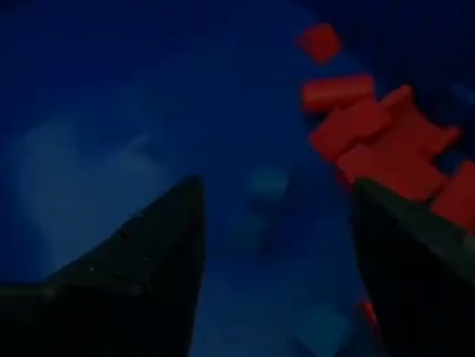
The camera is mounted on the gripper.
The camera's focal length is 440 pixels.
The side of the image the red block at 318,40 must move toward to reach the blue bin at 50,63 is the left.
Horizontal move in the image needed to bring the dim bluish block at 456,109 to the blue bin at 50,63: left.
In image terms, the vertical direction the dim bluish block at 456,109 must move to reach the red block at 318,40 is up.
